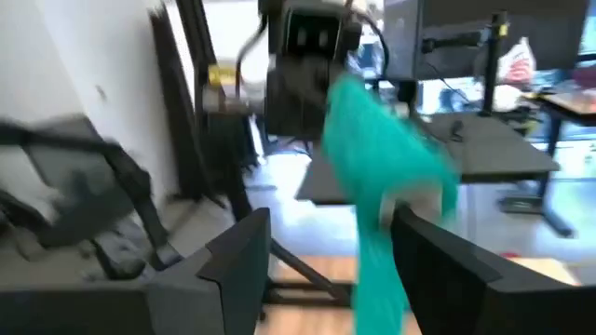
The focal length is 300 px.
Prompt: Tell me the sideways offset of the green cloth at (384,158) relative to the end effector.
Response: 1.9 cm right

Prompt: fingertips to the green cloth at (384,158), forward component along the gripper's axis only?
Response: 0.8 cm

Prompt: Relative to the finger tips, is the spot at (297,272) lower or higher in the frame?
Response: lower

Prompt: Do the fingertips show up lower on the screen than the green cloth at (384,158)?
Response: yes

